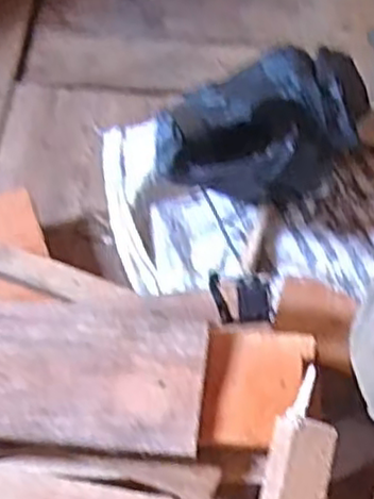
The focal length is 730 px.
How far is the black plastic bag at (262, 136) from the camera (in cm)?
91.1
